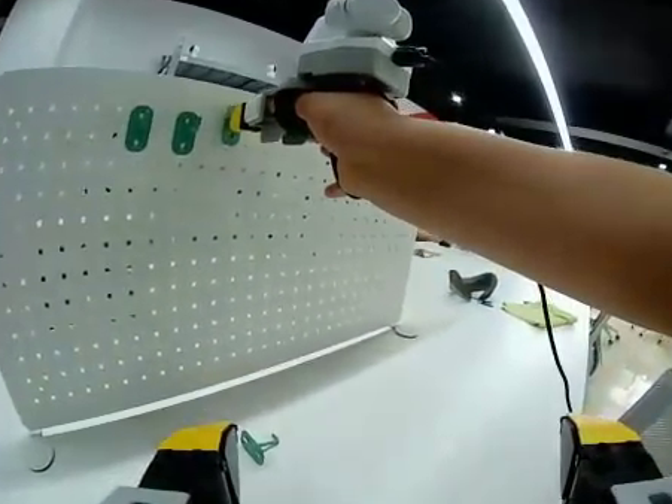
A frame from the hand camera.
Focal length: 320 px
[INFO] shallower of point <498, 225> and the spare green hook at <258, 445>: point <498, 225>
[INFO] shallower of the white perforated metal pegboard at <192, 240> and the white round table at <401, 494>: the white round table
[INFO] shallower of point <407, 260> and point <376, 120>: point <376, 120>
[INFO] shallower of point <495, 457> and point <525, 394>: point <495, 457>
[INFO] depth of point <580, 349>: 601 millimetres
